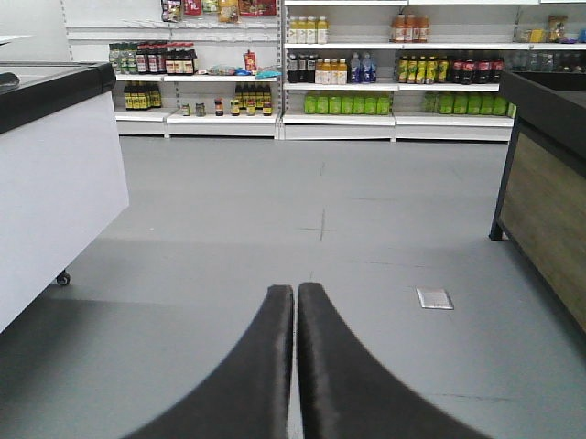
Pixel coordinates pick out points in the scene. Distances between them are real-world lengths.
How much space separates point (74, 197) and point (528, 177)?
159.2cm

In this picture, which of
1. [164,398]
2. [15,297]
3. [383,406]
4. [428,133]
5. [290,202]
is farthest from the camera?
[428,133]

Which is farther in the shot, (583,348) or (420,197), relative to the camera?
(420,197)

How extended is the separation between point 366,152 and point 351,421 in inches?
131.16

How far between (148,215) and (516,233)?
1728 millimetres

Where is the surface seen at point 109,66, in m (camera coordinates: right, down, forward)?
(-0.596, -0.452, 1.494)

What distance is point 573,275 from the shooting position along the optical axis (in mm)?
1405

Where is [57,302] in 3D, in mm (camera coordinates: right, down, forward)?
(-855, 359, 1668)

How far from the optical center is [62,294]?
1710 mm

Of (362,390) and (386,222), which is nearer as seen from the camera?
(362,390)

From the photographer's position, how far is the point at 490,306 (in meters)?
1.638

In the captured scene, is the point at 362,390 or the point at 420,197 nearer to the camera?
the point at 362,390

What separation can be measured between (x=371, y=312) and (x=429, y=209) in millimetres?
974

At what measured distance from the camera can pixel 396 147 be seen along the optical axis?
3.409 m

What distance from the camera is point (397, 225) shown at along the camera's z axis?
2.238 m

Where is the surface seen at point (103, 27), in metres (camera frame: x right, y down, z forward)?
(-1.546, -1.457, 3.769)

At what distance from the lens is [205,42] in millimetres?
3743

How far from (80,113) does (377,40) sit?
280.4cm

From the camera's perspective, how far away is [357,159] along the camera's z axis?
317.4 cm

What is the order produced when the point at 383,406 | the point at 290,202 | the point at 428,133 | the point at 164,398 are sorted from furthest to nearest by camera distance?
the point at 428,133, the point at 290,202, the point at 164,398, the point at 383,406

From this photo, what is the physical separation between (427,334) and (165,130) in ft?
9.197

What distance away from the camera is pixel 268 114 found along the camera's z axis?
367.0 centimetres

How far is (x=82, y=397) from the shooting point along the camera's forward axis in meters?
1.272
